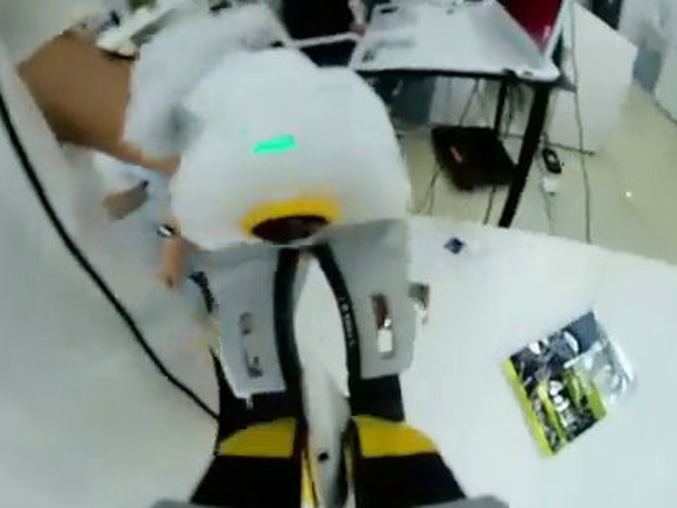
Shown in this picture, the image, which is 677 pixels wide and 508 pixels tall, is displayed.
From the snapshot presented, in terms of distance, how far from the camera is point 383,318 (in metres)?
0.138

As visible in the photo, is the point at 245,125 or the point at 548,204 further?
the point at 548,204

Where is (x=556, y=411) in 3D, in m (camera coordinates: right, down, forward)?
(0.220, 0.155, 0.268)

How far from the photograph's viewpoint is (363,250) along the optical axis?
131 millimetres

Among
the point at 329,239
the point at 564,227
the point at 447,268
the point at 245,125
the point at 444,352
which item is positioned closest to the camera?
the point at 245,125

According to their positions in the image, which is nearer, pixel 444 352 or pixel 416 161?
pixel 444 352

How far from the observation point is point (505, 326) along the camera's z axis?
13.13 inches

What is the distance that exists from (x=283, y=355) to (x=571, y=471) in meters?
0.321

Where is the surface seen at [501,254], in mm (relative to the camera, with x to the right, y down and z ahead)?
(200, -1, 388)

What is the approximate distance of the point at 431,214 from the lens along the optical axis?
1.399m

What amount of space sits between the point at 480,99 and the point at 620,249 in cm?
101.5

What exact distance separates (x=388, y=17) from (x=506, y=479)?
0.658 metres

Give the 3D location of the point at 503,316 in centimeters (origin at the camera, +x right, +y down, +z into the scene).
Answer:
(18.0, 6.6, 34.0)

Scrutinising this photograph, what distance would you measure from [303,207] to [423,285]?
31.6 cm

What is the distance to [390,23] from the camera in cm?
45.9

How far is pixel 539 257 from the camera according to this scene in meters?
0.379

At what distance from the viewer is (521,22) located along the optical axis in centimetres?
35.8

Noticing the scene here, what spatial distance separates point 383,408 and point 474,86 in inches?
69.68

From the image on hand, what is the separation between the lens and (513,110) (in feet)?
5.351

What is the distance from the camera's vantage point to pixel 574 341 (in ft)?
1.010

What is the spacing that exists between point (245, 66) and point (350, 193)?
0.045m

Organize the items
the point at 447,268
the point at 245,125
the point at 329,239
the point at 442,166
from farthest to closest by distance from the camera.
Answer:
the point at 442,166
the point at 447,268
the point at 329,239
the point at 245,125
